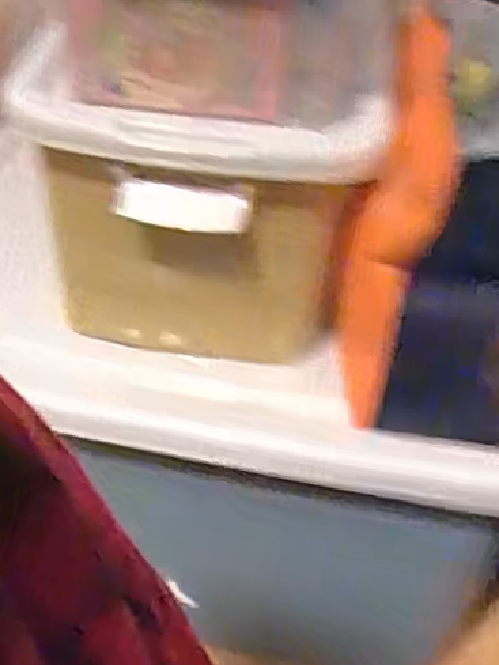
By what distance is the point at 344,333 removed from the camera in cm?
69.1

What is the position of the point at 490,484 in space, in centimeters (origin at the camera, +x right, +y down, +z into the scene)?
(17.5, 11.0, 63.1)

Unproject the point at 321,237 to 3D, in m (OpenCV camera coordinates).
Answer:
(0.052, -0.069, 0.617)

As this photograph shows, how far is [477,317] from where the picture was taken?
62.6 centimetres

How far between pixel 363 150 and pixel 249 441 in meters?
0.235

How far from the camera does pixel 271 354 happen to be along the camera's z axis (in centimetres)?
73.1

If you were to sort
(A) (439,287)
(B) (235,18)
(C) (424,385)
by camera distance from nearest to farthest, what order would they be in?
(B) (235,18) → (A) (439,287) → (C) (424,385)

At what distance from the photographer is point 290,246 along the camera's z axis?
63.5cm

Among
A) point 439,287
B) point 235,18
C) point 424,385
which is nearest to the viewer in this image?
point 235,18

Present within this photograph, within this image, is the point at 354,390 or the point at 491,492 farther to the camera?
the point at 354,390

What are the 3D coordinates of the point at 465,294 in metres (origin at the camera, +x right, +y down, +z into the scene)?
(0.155, -0.028, 0.614)

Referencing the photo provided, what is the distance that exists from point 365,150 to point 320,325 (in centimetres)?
16.6

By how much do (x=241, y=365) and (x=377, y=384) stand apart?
0.116 metres

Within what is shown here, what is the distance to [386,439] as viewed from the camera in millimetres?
656

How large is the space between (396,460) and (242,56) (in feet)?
1.022

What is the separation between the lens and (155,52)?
1.870ft

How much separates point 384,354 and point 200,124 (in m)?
0.240

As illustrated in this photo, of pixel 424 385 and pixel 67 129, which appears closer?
pixel 67 129

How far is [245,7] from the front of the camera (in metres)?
0.534

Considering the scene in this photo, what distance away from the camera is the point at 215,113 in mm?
592

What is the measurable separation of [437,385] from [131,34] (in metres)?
0.357

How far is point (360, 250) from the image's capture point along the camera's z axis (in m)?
0.615

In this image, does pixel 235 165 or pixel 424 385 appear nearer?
pixel 235 165
